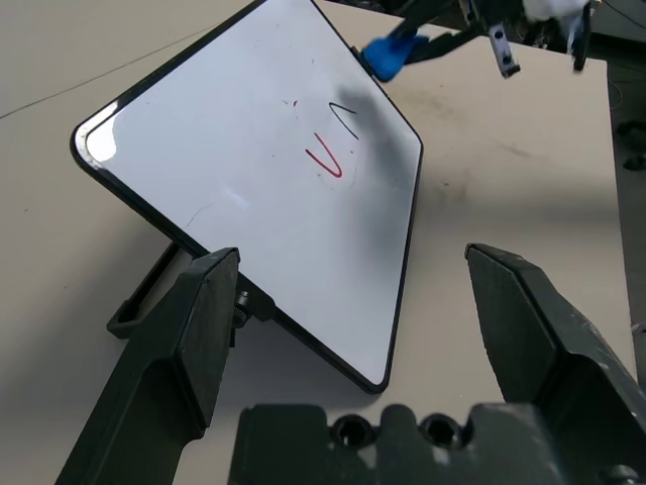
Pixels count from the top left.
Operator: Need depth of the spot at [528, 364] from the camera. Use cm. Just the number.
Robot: 8.4
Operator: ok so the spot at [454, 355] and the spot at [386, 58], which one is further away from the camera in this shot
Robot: spot at [386, 58]
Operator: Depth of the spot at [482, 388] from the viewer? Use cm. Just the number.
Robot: 24.7
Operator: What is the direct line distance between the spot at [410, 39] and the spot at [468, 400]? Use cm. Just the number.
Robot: 28.5
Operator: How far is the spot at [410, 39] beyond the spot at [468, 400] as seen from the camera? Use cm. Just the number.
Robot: 9.7
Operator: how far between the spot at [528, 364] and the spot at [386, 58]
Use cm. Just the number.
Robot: 31.8
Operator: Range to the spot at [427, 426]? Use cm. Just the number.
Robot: 6.1
